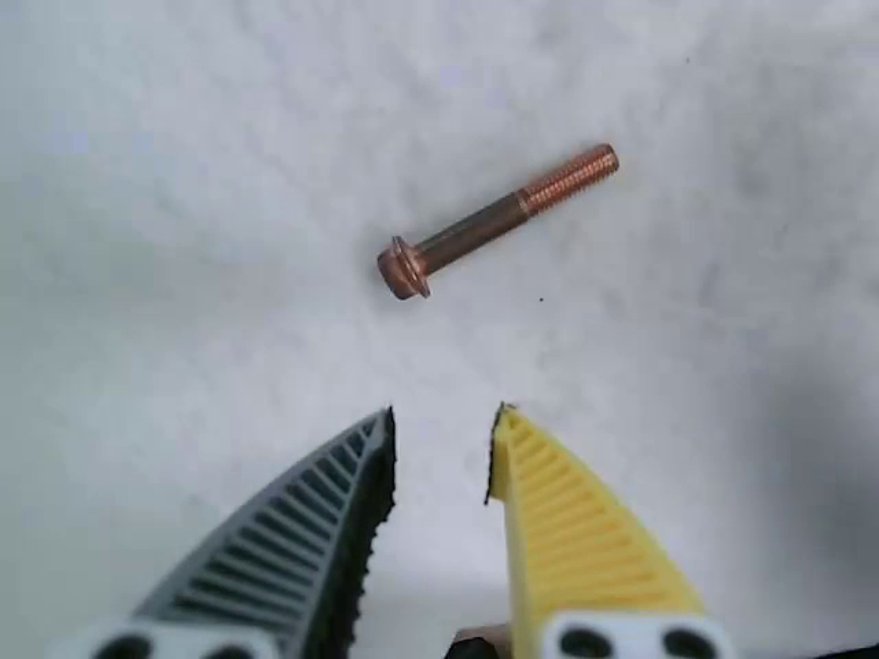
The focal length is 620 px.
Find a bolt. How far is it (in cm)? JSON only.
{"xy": [493, 221], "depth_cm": 18.5}
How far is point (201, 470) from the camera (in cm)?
22.5
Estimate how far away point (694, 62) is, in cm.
17.7
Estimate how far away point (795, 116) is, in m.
0.180
